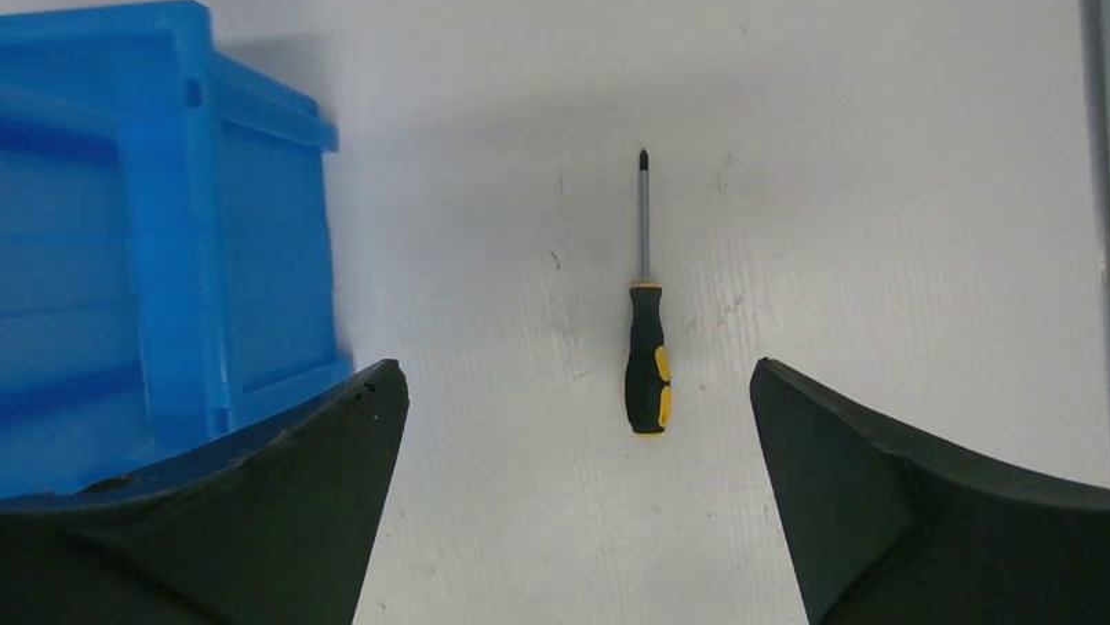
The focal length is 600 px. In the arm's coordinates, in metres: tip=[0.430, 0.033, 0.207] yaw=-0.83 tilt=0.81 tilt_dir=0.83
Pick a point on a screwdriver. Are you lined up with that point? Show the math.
Screwdriver: at (647, 370)
Going straight down, the gripper lands at: (614, 305)
Error right in the picture: about 0.019 m
Error up in the picture: about -0.032 m
Picture right, in the arm's axes = (cos(yaw), sin(yaw)) = (cos(-0.83), sin(-0.83)) = (0.675, -0.738)
Picture up, in the arm's axes = (-sin(yaw), cos(yaw)) = (0.738, 0.675)
Move = error right * picture right + error up * picture up = 0.019 * (0.675, -0.738) + (-0.032) * (0.738, 0.675) = (-0.011, -0.036) m
Target = tip + move = (0.430, 0.033) + (-0.011, -0.036) = (0.419, -0.003) m
Distance to move = sqrt((-0.011)^2 + (-0.036)^2) = 0.038 m
Lined up (within 0.02 m)? 0.038 >= 0.02, so no
